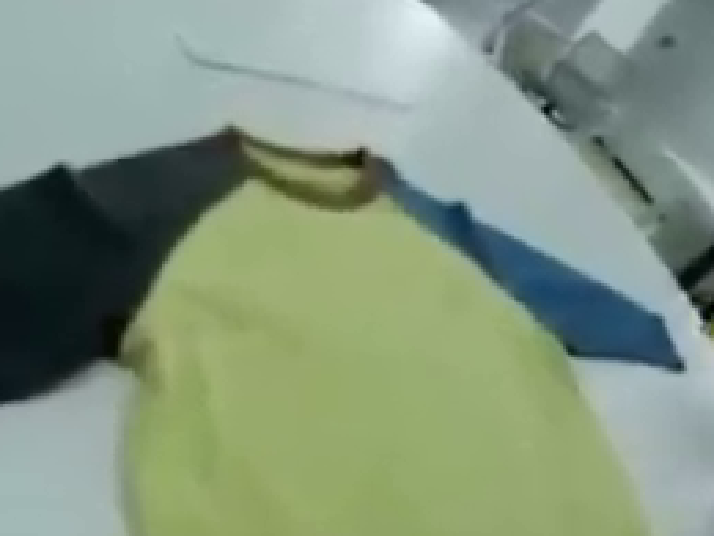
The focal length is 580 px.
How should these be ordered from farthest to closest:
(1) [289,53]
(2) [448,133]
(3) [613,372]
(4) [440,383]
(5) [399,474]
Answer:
1. (2) [448,133]
2. (1) [289,53]
3. (3) [613,372]
4. (4) [440,383]
5. (5) [399,474]

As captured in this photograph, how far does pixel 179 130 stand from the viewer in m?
0.411

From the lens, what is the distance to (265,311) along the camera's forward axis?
0.317 metres

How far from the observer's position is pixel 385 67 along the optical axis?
2.473 ft

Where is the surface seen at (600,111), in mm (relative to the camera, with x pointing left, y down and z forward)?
(-1526, -1026, 3325)

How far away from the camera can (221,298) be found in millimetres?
308

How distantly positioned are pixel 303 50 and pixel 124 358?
0.503 meters

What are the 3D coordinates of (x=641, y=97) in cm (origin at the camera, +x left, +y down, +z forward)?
(-260.6, -165.0, 469.9)

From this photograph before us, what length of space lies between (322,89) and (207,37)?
130mm

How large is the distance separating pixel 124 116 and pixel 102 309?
191mm

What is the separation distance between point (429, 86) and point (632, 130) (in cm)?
482.2

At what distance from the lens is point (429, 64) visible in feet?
2.887

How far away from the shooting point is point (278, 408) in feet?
0.909

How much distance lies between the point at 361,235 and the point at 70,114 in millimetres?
224

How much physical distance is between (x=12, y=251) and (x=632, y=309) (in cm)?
62.4

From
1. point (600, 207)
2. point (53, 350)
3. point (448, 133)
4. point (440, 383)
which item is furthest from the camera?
point (600, 207)

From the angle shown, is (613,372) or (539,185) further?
(539,185)

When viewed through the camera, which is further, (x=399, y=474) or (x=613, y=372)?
(x=613, y=372)

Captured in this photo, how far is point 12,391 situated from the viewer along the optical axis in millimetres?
212

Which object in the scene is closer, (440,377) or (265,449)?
(265,449)

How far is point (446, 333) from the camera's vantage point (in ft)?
1.282

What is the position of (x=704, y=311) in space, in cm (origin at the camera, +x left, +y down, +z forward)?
(-121.3, 7.0, 176.1)

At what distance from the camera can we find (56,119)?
35.7 cm
